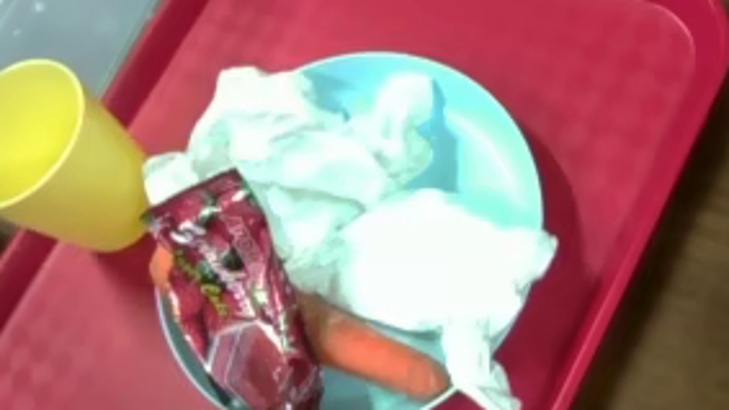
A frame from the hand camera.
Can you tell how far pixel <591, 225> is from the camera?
Approx. 35.8 centimetres

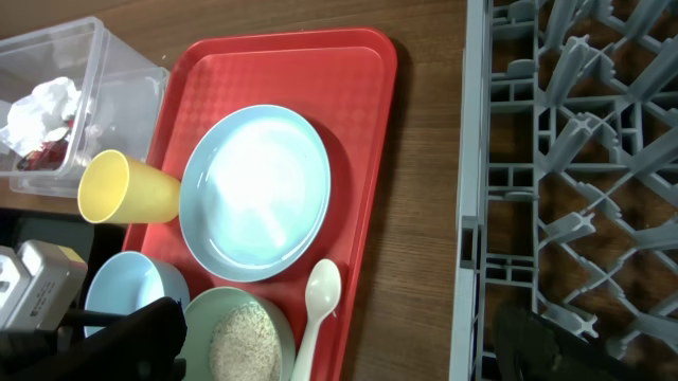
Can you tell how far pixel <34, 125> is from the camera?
Approx. 49.1 centimetres

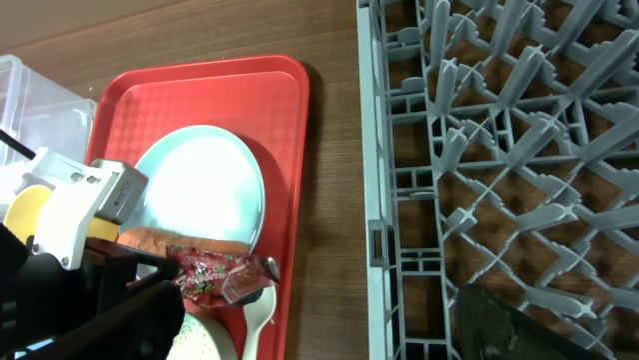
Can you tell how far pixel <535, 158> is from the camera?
Approx. 26.0 centimetres

